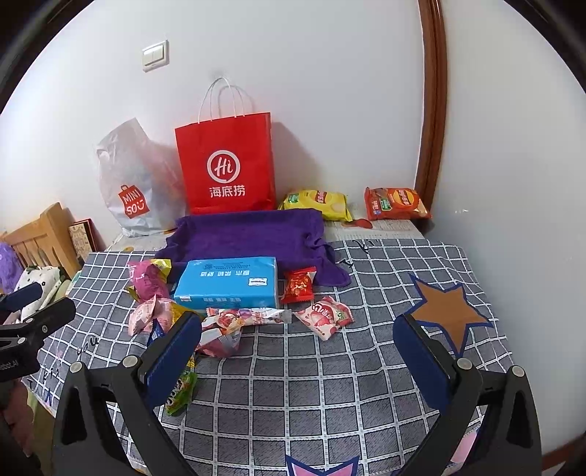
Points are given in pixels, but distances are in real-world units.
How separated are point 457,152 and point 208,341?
696 mm

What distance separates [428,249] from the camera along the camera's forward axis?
462 mm

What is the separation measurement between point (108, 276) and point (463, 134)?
96.1 cm

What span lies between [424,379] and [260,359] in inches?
9.64

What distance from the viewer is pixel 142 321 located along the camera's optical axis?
0.288 m

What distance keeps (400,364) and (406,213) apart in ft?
1.482

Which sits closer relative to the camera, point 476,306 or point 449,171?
point 476,306

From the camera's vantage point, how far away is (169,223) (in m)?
0.551

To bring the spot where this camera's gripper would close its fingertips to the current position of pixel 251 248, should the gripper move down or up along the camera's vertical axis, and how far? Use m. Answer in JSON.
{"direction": "up", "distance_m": 0.039}

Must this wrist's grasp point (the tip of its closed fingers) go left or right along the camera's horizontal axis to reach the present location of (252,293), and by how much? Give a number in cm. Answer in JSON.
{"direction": "left", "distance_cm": 6.2}

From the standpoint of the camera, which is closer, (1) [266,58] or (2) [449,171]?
(1) [266,58]

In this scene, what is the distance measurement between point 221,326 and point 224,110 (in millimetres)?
545

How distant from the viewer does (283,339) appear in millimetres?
302

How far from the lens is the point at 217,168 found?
49.9 cm

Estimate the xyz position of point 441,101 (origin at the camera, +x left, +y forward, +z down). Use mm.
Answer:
(-418, 448, -425)

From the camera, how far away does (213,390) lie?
226 millimetres

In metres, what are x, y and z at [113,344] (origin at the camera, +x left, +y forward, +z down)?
(0.307, 0.260, 0.159)

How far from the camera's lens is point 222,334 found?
0.242 meters

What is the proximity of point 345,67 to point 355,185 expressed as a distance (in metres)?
0.362

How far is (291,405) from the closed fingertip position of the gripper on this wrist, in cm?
17.2

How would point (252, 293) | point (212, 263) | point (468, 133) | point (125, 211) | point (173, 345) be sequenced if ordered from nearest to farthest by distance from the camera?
point (173, 345) < point (252, 293) < point (212, 263) < point (468, 133) < point (125, 211)

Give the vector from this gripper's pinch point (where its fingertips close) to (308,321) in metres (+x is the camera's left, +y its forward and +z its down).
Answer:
(-0.016, 0.184, 0.067)

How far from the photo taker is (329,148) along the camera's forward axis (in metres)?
0.591

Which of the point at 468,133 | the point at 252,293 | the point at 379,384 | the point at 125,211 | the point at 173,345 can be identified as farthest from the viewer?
the point at 125,211

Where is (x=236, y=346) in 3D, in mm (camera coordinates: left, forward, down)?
(76, 261, 123)

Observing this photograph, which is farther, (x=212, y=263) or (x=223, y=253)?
(x=223, y=253)

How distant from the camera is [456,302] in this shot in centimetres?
32.4
